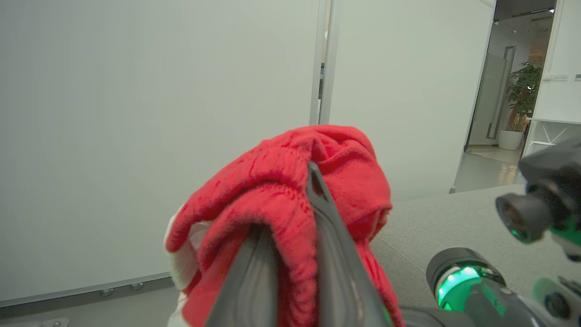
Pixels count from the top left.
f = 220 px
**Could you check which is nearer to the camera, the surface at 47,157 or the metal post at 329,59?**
The surface at 47,157

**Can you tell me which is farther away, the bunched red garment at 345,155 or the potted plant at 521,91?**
The potted plant

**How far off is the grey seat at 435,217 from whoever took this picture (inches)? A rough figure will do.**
24 in

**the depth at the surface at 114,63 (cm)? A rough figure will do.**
54 cm

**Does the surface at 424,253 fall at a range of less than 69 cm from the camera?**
Yes

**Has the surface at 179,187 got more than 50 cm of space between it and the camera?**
Yes

